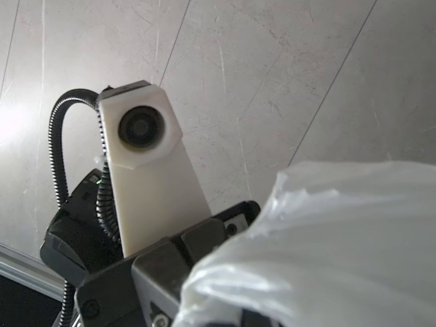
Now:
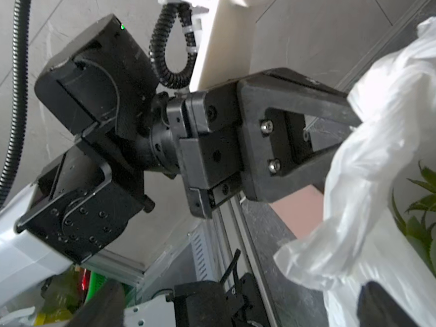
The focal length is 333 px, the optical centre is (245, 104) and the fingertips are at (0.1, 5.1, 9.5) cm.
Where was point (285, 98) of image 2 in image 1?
[157, 291]
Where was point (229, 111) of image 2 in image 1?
[129, 296]
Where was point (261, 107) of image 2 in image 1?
[147, 298]
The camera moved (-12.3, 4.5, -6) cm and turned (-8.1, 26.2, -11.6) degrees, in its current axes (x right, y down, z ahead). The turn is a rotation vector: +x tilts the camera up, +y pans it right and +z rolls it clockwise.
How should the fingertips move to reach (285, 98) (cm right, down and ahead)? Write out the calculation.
Match in image 1: (157, 291)
Lens distortion: small
Corrected for the turn = (157, 291) rotated by (8.1, -26.2, 11.6) degrees = (-73, 235)
Shift in x = -73 - 285 = -358 px
Pixels from centre = -73 - 245 = -318 px
Depth = (focal length · move right - pixels from centre · move ahead) / shift = (333 · (-12.3) - (-318) · (-6)) / (-358) = (-4095.9 - 1908) / (-358) = -6003.9 / (-358) = 16.8 cm
Right of the camera = (x - centre x) · depth / focal length = (285 - 245) · 16.8 / 333 = 2.0 cm
Down from the camera = (y - centre y) · depth / focal length = (98 - 104) · 16.8 / 333 = -0.3 cm
Offset = (right, down, depth) - fingertips = (2.0, -0.3, 16.8) - (0.1, 5.1, 9.5) = (1.9, -5.4, 7.3) cm
Would the fingertips close on that exact spot? no
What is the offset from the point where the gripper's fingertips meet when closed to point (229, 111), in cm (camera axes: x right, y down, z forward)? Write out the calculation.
Match in image 1: (129, 296)
Lens distortion: small
Corrected for the turn = (129, 296) rotated by (8.1, -26.2, 11.6) degrees = (-120, 241)
Shift in x = -120 - 229 = -349 px
Pixels from centre = -120 - 245 = -365 px
Depth = (focal length · move right - pixels from centre · move ahead) / shift = (333 · (-12.3) - (-365) · (-6)) / (-349) = (-4095.9 - 2190) / (-349) = -6285.9 / (-349) = 18.0 cm
Right of the camera = (x - centre x) · depth / focal length = (229 - 245) · 18.0 / 333 = -0.9 cm
Down from the camera = (y - centre y) · depth / focal length = (111 - 104) · 18.0 / 333 = 0.4 cm
Offset = (right, down, depth) - fingertips = (-0.9, 0.4, 18.0) - (0.1, 5.1, 9.5) = (-1.0, -4.7, 8.5) cm
Would the fingertips close on that exact spot? no
